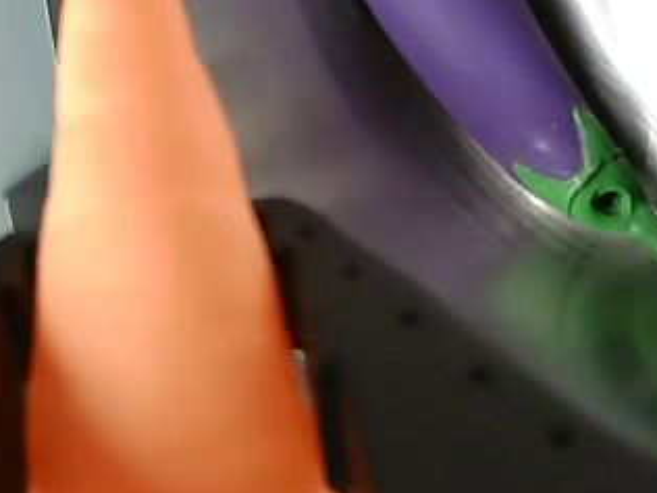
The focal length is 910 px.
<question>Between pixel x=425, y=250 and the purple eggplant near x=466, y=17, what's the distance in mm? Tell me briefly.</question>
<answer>Around 65 mm.</answer>
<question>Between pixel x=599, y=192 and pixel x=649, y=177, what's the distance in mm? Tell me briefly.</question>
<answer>Around 17 mm.</answer>
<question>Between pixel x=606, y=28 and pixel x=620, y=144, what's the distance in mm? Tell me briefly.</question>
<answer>Around 33 mm.</answer>
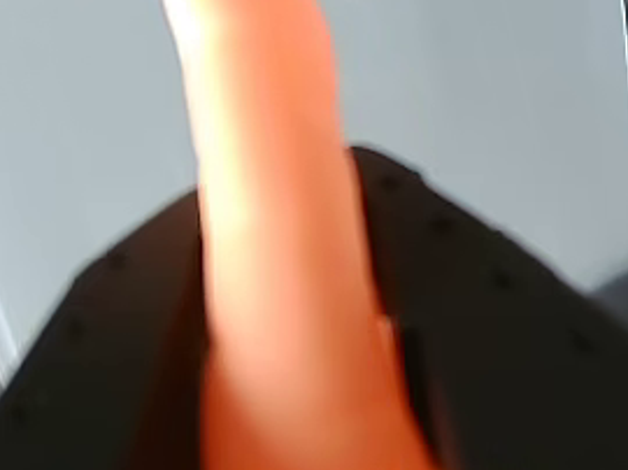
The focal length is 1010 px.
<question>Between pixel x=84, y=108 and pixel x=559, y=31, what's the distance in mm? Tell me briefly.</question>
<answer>Around 244 mm.</answer>
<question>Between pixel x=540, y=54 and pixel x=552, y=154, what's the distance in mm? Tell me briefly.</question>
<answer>Around 55 mm.</answer>
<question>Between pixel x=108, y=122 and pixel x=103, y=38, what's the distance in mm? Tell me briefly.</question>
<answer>Around 39 mm.</answer>
